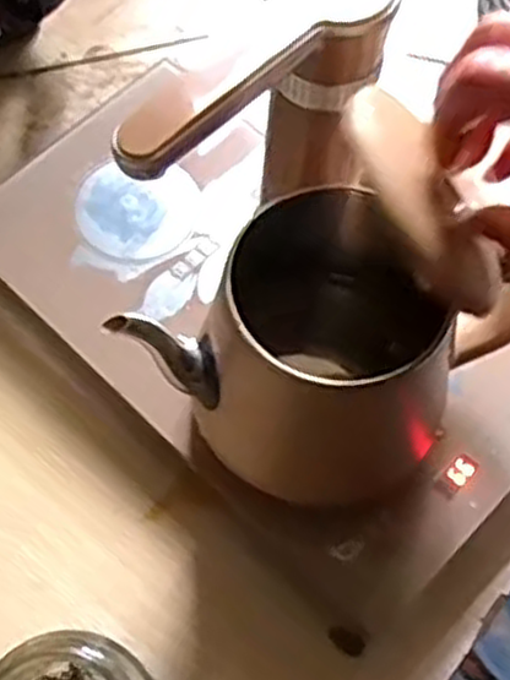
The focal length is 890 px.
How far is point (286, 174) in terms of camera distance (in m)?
0.517

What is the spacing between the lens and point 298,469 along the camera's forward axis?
0.486 meters

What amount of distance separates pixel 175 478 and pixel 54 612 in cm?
10.6

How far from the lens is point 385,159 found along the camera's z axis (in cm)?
32.5

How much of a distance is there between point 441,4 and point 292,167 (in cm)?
29.6

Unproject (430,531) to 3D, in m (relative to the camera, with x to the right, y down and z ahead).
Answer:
(0.097, 0.107, 0.502)

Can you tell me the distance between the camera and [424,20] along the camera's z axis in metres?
0.721

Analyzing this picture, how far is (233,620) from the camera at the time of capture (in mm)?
516

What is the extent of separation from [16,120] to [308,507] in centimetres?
36.6

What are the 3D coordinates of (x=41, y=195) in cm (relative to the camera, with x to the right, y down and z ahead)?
(-13.7, -9.2, 56.6)

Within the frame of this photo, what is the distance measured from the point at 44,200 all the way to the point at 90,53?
187 mm

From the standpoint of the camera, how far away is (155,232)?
0.572 metres

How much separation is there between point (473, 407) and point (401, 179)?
23.5cm

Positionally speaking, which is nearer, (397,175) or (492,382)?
(397,175)

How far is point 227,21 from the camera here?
712mm

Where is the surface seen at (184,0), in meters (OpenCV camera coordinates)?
(-0.057, -0.272, 0.722)

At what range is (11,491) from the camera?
1.778 feet

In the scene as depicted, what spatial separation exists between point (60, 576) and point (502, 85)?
1.226 ft

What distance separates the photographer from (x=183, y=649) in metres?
0.506
